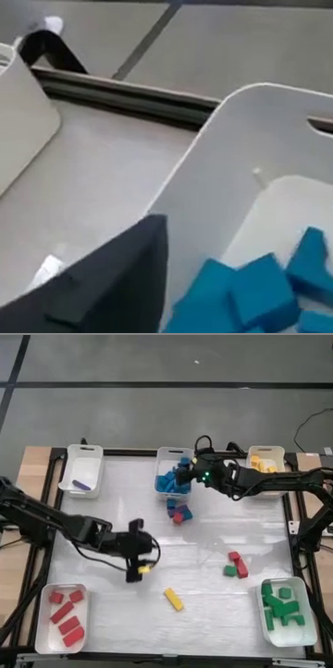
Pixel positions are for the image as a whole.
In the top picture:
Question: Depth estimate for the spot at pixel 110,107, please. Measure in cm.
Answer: 44.3 centimetres.

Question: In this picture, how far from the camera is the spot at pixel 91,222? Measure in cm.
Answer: 36.4 centimetres.

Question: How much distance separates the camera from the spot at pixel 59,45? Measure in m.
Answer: 0.513 metres.

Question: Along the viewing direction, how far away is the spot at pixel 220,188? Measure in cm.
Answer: 27.7 centimetres.

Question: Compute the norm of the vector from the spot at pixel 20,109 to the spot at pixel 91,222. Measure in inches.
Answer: 5.1 inches.

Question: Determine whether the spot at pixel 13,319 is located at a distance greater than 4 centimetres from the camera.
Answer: Yes.

